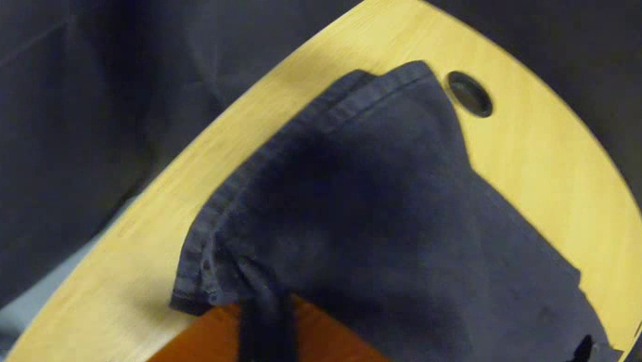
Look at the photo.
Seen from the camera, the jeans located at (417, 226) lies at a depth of 6.4 inches.
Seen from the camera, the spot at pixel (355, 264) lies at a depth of 5.8 inches.
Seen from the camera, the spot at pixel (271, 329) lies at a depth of 4.3 inches.
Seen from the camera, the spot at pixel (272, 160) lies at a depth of 5.9 inches.
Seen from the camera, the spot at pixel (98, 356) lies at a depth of 3.8 inches.
